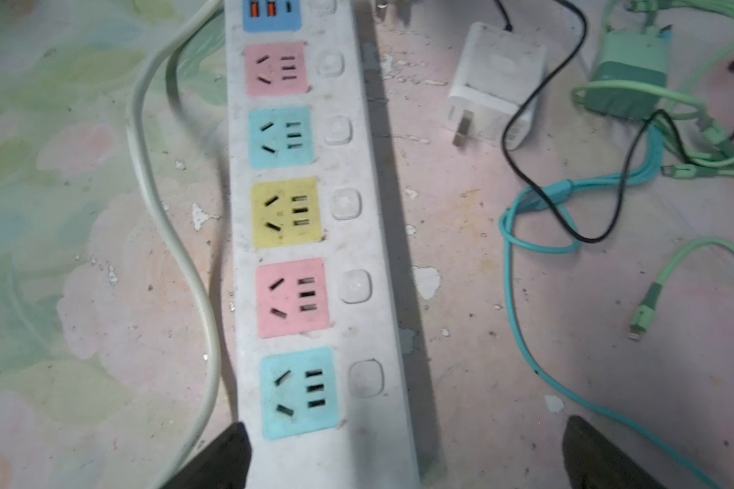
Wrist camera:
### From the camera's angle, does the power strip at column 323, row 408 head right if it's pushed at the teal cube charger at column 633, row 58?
yes

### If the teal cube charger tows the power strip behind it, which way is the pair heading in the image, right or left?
right

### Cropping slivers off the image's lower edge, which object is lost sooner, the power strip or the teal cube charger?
the power strip

